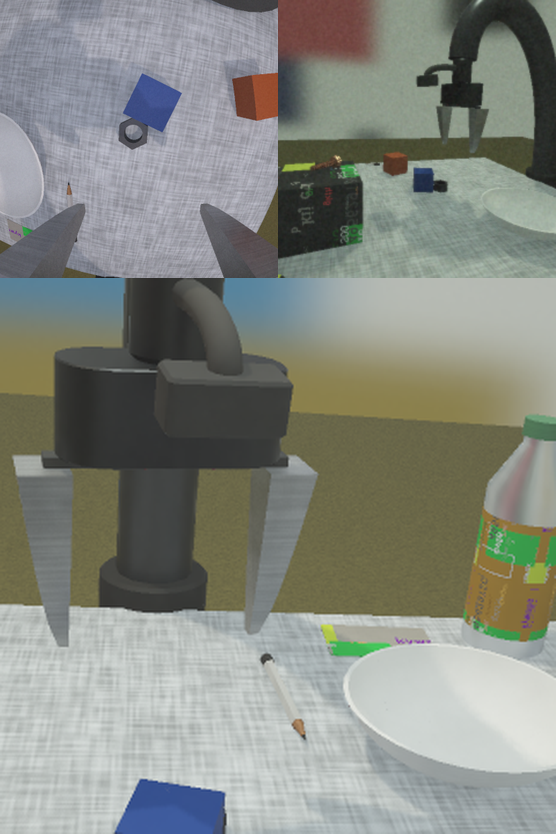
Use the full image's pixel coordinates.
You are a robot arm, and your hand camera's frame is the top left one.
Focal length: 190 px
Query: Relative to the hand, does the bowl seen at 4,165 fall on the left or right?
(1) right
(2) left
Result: 2
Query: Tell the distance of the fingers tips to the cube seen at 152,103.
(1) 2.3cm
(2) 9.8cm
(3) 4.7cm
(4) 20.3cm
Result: 2
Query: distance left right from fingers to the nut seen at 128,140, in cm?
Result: left 1.7cm
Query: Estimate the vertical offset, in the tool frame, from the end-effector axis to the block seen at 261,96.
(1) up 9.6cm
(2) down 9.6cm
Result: 1
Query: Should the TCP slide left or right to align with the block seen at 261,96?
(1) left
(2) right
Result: 2
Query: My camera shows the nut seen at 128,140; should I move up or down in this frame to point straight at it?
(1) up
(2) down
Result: 1
